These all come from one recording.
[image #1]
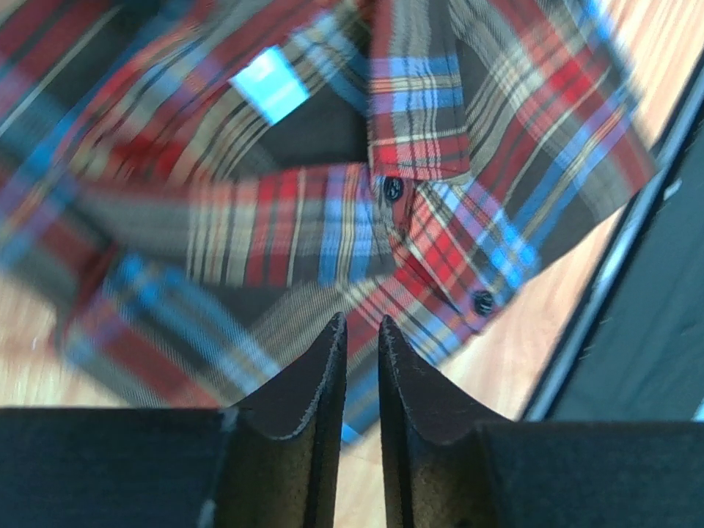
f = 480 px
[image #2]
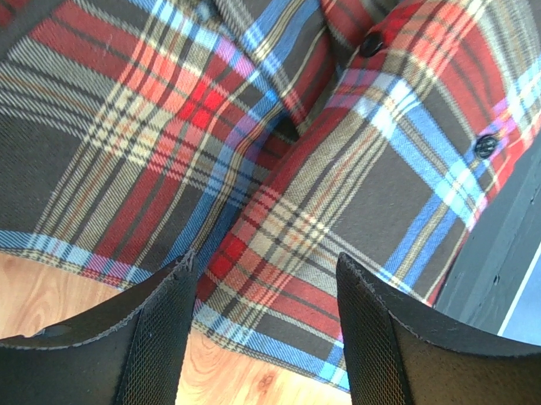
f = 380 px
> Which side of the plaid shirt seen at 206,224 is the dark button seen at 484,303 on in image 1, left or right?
right
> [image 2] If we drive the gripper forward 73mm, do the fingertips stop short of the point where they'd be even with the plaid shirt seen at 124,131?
nope
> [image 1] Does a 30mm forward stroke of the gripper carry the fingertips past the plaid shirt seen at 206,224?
nope
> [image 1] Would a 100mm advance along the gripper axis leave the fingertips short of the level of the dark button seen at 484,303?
nope
